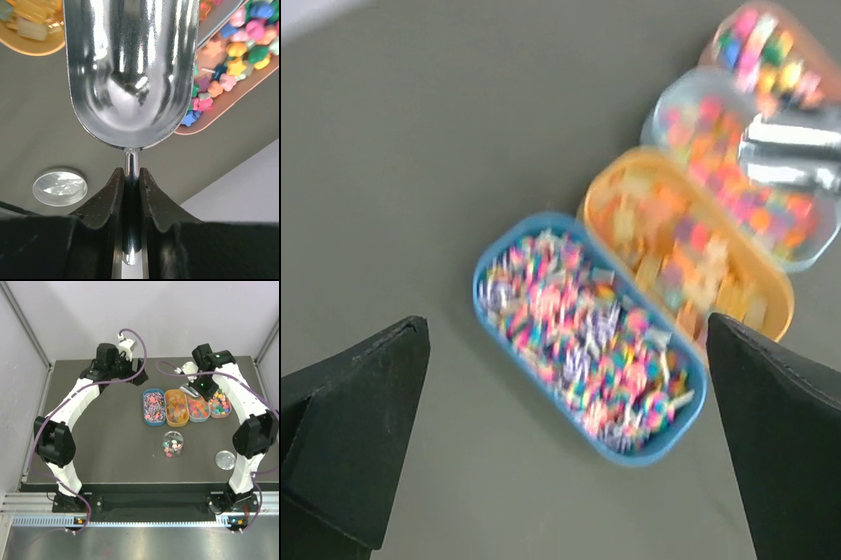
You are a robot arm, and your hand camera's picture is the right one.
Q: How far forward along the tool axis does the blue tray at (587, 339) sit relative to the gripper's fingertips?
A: 10.7 centimetres
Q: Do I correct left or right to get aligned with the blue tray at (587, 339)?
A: right
